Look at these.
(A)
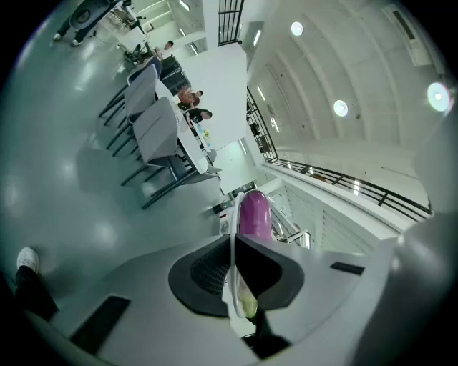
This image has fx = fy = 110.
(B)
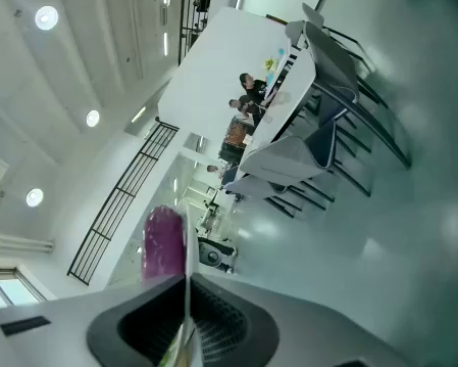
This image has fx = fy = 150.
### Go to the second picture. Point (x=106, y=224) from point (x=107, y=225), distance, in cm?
Looks like 5 centimeters.

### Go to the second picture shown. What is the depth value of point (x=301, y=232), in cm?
Roughly 150 centimeters.

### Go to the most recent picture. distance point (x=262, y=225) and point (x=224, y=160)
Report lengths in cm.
~343 centimeters

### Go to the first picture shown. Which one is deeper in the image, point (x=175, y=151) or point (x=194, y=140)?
The farther one is point (x=194, y=140).

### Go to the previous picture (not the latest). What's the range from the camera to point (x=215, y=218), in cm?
Roughly 330 centimeters from the viewpoint.

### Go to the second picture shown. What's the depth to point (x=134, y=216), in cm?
Around 421 centimeters.

